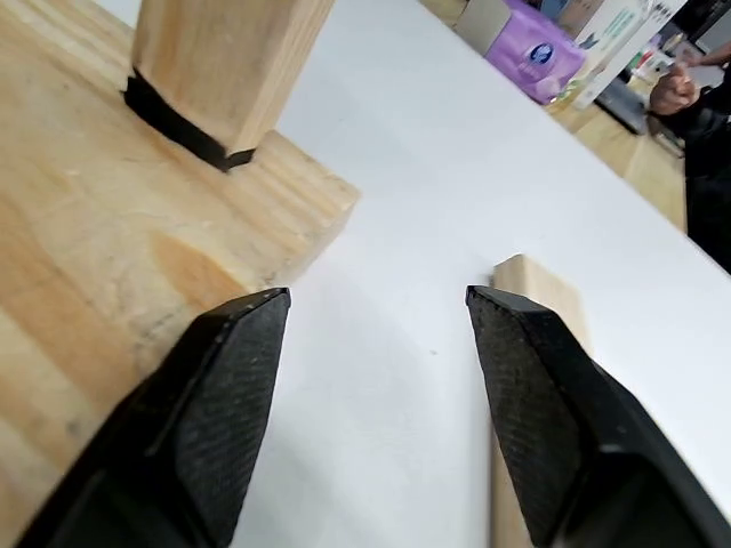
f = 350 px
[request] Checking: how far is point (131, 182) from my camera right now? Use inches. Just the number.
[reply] 4.1
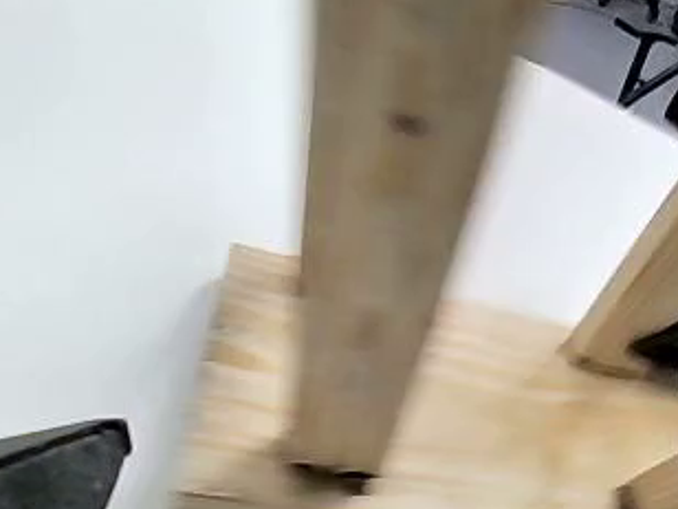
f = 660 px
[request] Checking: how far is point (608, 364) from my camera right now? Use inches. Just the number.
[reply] 12.0
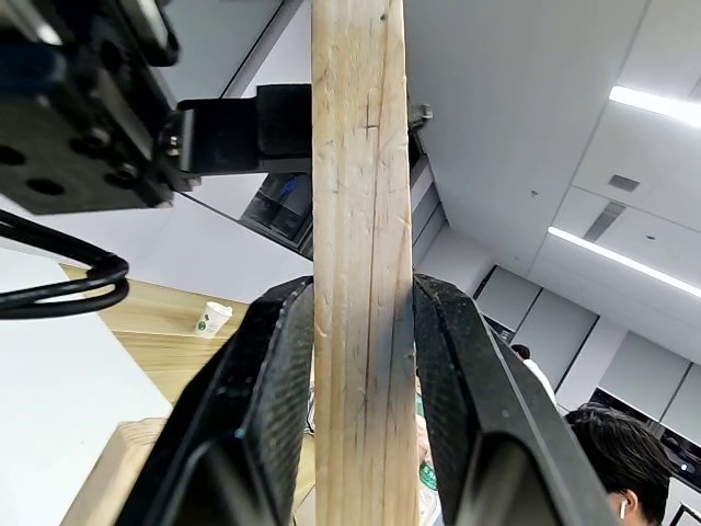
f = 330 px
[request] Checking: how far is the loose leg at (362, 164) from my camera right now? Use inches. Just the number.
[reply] 4.0
